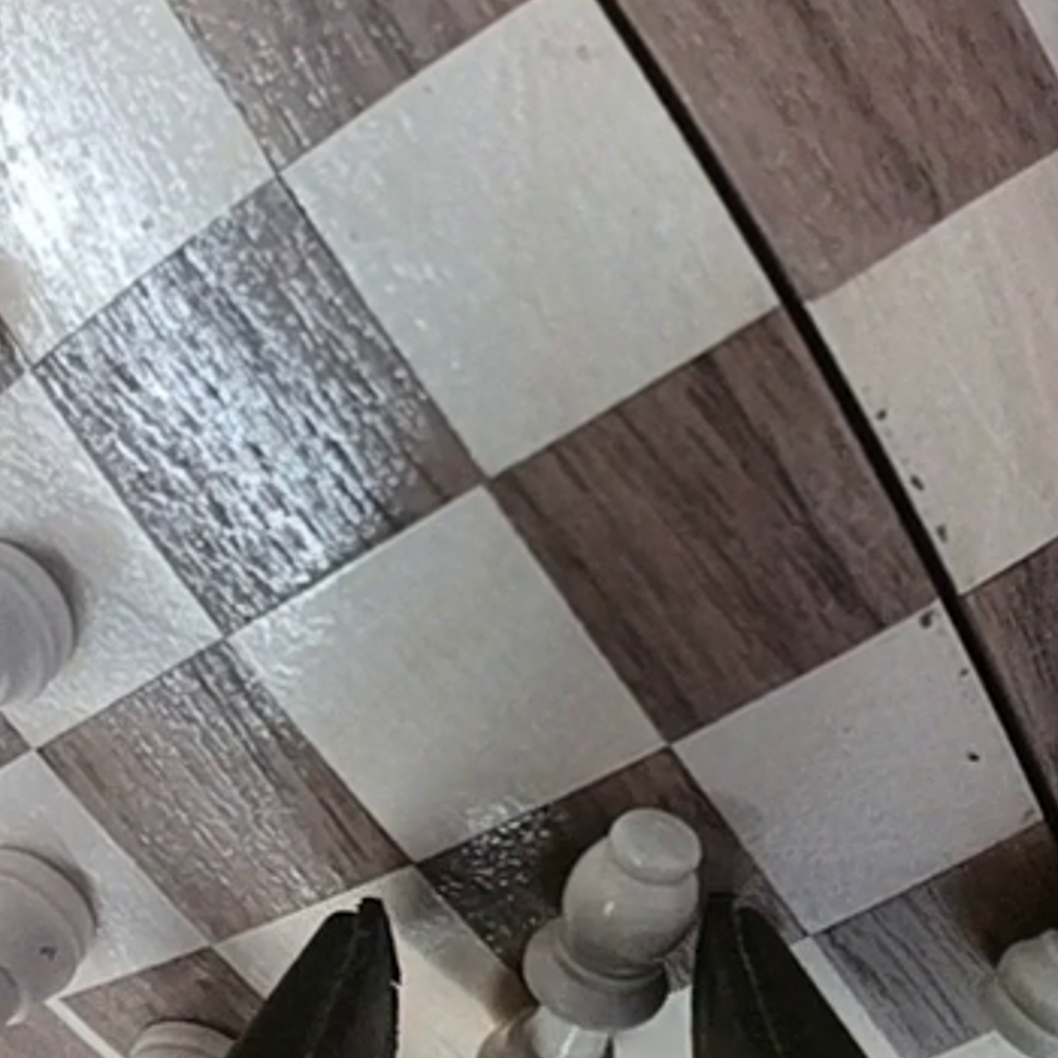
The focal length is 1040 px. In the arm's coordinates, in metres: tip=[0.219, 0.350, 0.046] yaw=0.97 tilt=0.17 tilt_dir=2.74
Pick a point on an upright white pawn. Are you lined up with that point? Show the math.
Upright white pawn: pixel (593, 947)
Where the gripper would land: (543, 957)
Offset right in the image ≈ 0.005 m
Offset up in the image ≈ 0.005 m
Image right, in the arm's axes = (cos(yaw), sin(yaw)) = (cos(0.97), sin(0.97)) = (0.565, 0.825)
Image up, in the arm's axes = (-sin(yaw), cos(yaw)) = (-0.825, 0.565)
Move = offset right × image right + offset up × image up = 0.005 × (0.565, 0.825) + 0.005 × (-0.825, 0.565) = (-0.001, 0.007) m
Target = tip + move = (0.219, 0.350) + (-0.001, 0.007) = (0.218, 0.357) m
Distance to move = √((-0.001)² + 0.007²) = 0.007 m
Lined up (within 0.02 m)? 0.007 < 0.02, so yes
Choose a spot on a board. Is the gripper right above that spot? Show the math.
Board: pixel (509, 222)
Where the gripper would land: (543, 957)
Offset right in the image ≈ -0.001 m
Offset up in the image ≈ 0.069 m
Image right, in the arm's axes = (cos(yaw), sin(yaw)) = (cos(0.97), sin(0.97)) = (0.565, 0.825)
Image up, in the arm's axes = (-sin(yaw), cos(yaw)) = (-0.825, 0.565)
Move = offset right × image right + offset up × image up = -0.001 × (0.565, 0.825) + 0.069 × (-0.825, 0.565) = (-0.057, 0.038) m
Target = tip + move = (0.219, 0.350) + (-0.057, 0.038) = (0.162, 0.388) m
Distance to move = √((-0.057)² + 0.038²) = 0.069 m
Lined up (within 0.02 m)? 0.069 ≥ 0.02, so no
